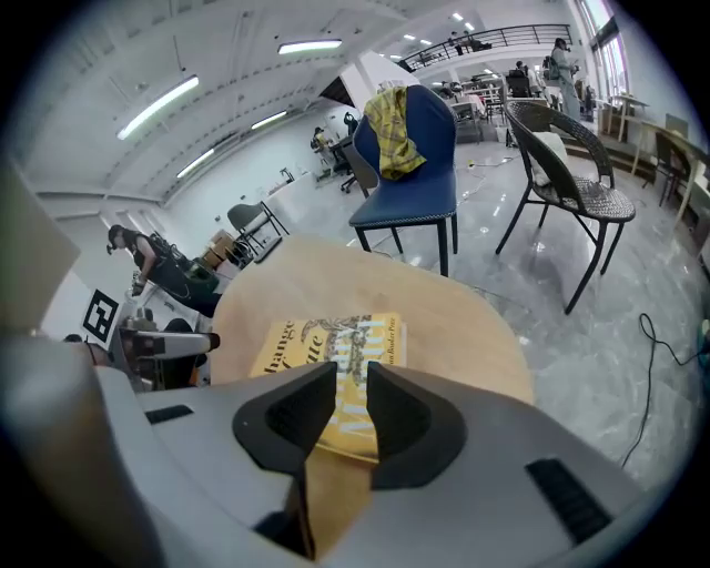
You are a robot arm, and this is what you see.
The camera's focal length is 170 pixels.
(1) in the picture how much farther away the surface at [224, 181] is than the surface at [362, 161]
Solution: The surface at [224, 181] sits 2183mm further back.
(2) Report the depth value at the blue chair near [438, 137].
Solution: About 495mm.
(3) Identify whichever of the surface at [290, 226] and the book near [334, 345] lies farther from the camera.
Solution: The surface at [290, 226].
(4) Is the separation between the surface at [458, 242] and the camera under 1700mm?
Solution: yes
